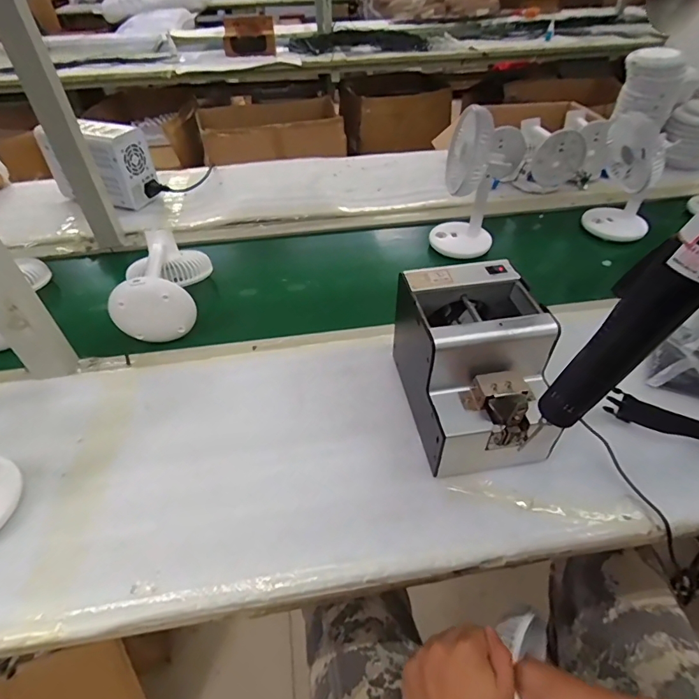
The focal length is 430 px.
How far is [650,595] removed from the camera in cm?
52.4

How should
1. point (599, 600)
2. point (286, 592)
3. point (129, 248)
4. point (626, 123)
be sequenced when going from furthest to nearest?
point (129, 248) → point (626, 123) → point (599, 600) → point (286, 592)

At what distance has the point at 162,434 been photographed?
0.50 meters

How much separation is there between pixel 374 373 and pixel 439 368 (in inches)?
5.63

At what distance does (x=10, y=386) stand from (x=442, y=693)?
0.60 m

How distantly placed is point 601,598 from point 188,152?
92.03 inches

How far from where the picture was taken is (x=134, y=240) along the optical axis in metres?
0.82

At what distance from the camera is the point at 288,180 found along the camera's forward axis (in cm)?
94.4

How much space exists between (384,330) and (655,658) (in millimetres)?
476

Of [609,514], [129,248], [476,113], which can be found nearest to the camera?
[609,514]

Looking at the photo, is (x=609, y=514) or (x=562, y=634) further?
(x=562, y=634)

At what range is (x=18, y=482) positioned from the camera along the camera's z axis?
0.44 metres

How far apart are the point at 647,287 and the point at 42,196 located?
1.19 metres

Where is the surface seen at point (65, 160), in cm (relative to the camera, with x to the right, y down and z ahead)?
(-47.2, -31.5, 70.5)

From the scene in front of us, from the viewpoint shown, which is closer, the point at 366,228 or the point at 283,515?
the point at 283,515

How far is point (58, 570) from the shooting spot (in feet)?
1.27

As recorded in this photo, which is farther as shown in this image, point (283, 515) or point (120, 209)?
point (120, 209)

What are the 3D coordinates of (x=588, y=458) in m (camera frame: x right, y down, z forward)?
(0.254, 0.116, 0.462)

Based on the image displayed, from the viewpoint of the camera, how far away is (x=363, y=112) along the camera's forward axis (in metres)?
2.40

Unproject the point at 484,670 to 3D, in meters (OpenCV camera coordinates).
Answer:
(0.118, 0.281, 0.381)

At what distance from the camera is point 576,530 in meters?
0.42

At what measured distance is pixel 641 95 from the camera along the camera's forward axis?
3.130 ft

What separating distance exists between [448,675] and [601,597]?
27.1 cm
